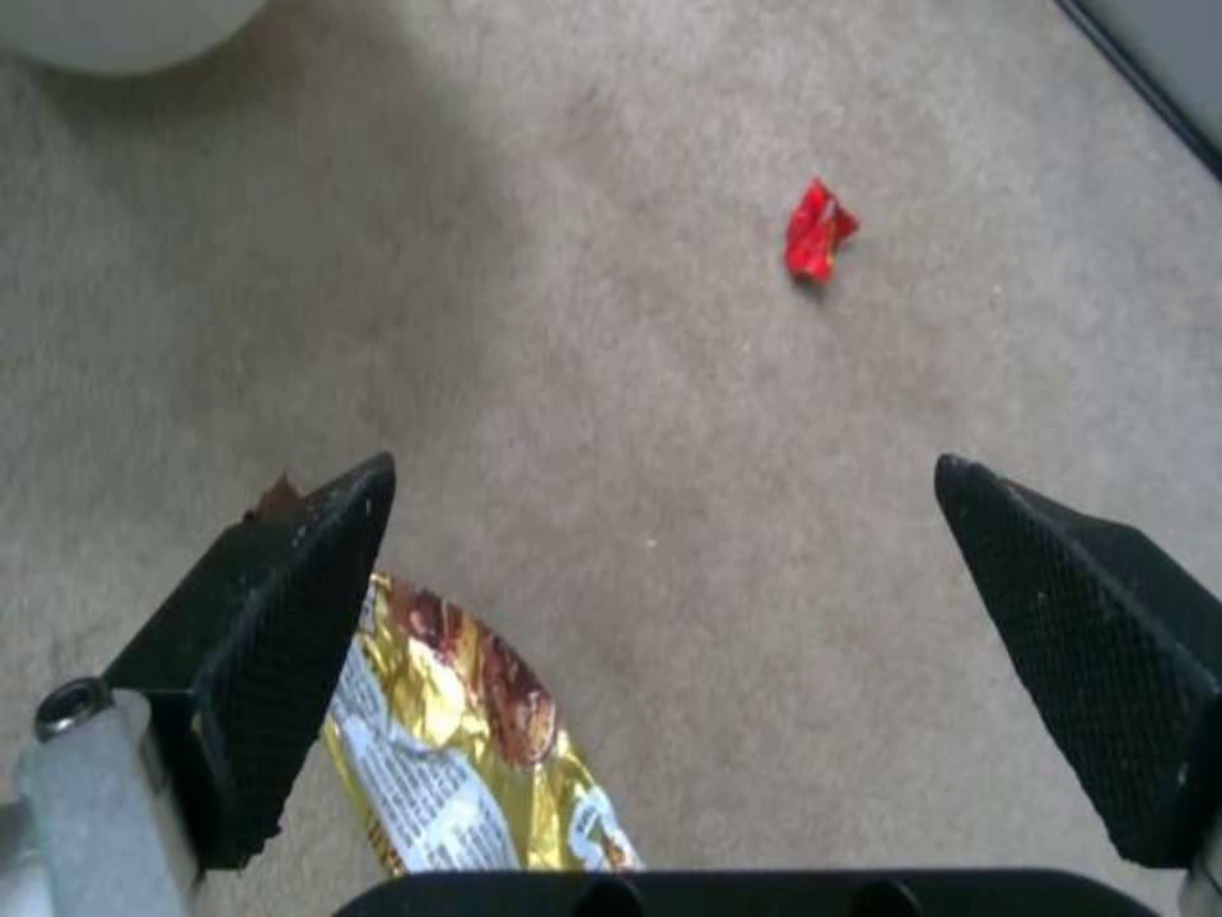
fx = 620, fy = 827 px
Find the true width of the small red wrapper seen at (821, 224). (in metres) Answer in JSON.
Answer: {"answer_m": 0.034}
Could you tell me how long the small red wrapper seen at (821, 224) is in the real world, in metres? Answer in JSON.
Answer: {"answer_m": 0.057}
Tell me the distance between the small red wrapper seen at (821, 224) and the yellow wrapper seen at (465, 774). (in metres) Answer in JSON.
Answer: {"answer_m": 0.332}
